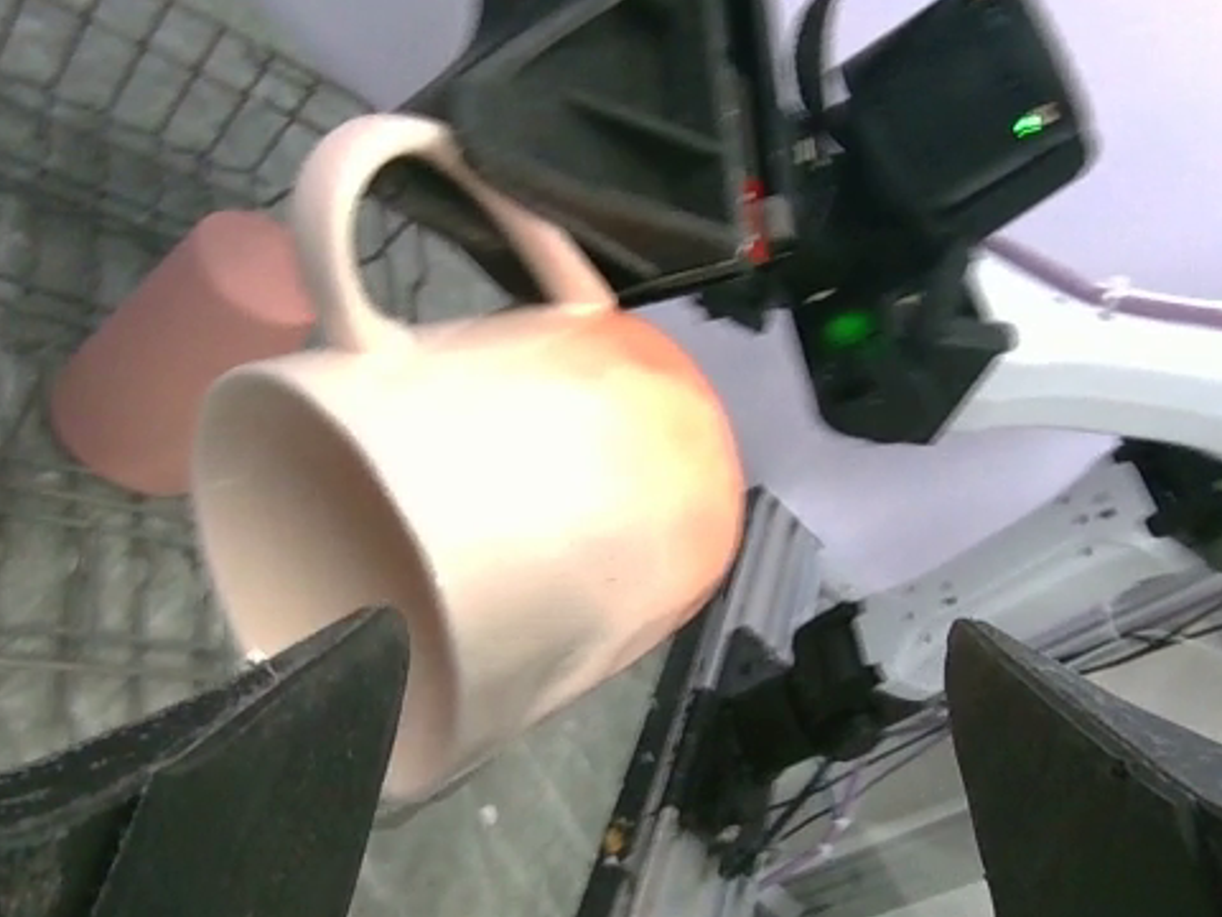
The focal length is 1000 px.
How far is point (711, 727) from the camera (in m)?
0.691
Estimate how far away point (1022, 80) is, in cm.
28.0
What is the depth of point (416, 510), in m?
0.176
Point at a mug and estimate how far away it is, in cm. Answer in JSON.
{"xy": [515, 477], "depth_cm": 19.3}
